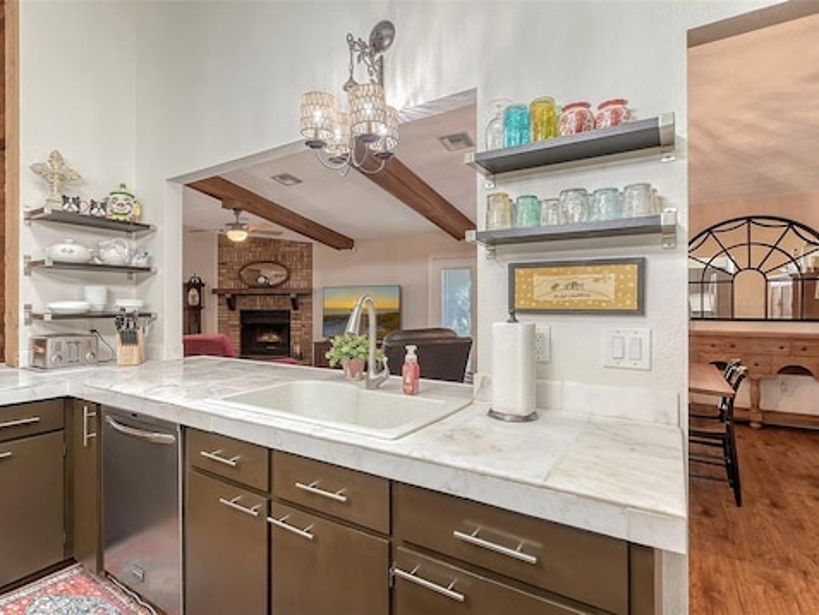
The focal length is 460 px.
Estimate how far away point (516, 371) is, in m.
1.349
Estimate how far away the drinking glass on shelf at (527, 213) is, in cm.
144.9
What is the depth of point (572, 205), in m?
1.378
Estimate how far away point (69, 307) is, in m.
2.426
